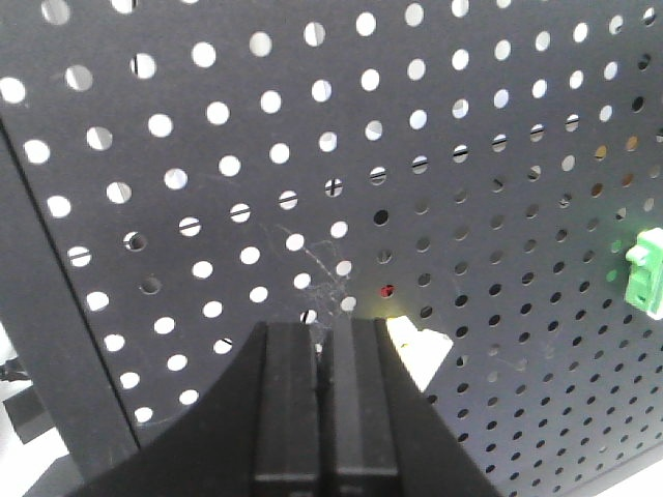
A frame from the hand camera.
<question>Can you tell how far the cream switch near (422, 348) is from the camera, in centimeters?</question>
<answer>Close to 19.6 cm.</answer>
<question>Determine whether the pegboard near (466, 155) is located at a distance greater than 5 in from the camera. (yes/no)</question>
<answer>yes</answer>
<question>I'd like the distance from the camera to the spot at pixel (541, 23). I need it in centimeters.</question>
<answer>The spot at pixel (541, 23) sits about 16.8 cm away.</answer>
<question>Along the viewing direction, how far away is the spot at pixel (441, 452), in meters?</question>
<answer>The depth is 0.072 m.</answer>
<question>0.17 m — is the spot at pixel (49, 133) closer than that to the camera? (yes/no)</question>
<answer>yes</answer>
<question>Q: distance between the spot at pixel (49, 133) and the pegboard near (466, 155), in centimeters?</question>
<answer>Approximately 12.9 cm.</answer>
